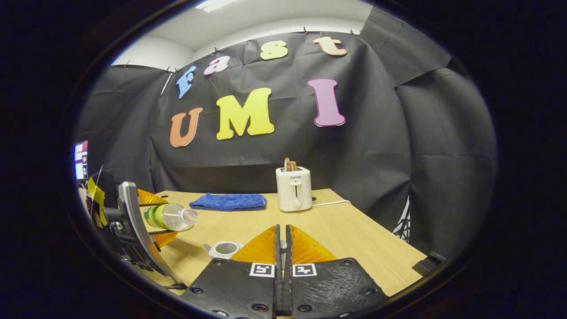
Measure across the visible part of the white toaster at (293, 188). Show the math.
Real size ~ 12.4 cm
Opposite edges: (277, 190), (311, 187)
Apparent size = sqrt((311 - 277)**2 + (190 - 187)**2) = 34 px
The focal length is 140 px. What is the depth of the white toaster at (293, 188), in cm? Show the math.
Distance from the camera = focal length * real size / apparent size = 140 * 12.4 / 34 = 51.1 cm
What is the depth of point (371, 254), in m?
0.196
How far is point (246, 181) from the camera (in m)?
0.748
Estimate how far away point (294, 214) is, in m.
0.487
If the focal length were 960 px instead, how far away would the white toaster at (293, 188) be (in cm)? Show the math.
Distance from the camera = focal length * real size / apparent size = 960 * 12.4 / 34 = 350.1 cm
